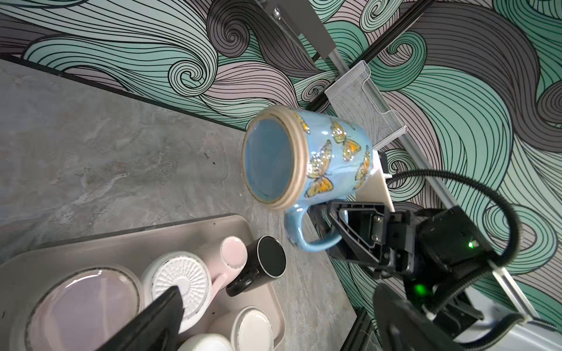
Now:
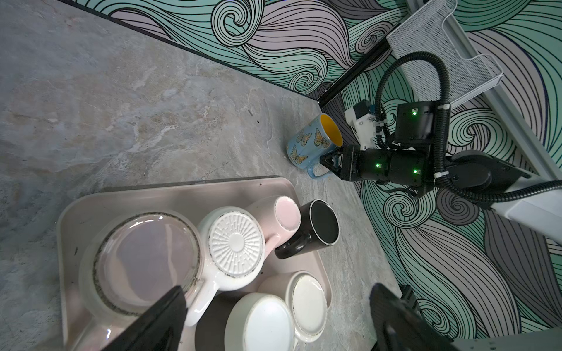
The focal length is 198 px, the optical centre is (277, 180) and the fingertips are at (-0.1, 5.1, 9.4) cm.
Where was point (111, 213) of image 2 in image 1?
[47, 270]
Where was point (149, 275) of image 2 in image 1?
[83, 331]
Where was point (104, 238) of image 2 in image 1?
[39, 299]
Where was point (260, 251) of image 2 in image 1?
[206, 292]
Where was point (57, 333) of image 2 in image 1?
out of view
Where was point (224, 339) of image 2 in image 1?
out of view
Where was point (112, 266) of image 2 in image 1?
[46, 326]
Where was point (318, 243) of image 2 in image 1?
[266, 277]
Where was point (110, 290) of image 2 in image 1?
[42, 349]
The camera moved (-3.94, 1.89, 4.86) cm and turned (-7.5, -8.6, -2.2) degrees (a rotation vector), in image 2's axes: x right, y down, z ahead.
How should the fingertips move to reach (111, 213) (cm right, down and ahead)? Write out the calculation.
Same point in image 1: (47, 270)
Lens distortion: small, but non-square pixels can throw off triangulation
Depth ≈ 24.4 cm
Right of the camera ≈ -20.6 cm
Down from the camera ≈ 3.7 cm
From the fingertips = (right, down, depth) − fingertips = (-20.6, 3.7, 24.4) − (-0.1, 5.1, 9.4) = (-20.5, -1.4, 15.0) cm
Between the fingers? no
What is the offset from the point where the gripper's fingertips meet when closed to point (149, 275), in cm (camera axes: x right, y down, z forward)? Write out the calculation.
Same point in image 1: (83, 331)
Lens distortion: small
With the camera's turn undone = (83, 331) rotated by (7.5, 8.6, 2.2) degrees = (142, 274)
Parallax in x = 142 − 149 = -7 px, too small to triangulate
Depth ≈ 15.0 cm
Right of the camera ≈ -9.7 cm
Down from the camera ≈ 6.7 cm
From the fingertips = (right, down, depth) − fingertips = (-9.7, 6.7, 15.0) − (-0.1, 5.1, 9.4) = (-9.6, 1.6, 5.6) cm
Between the fingers? no
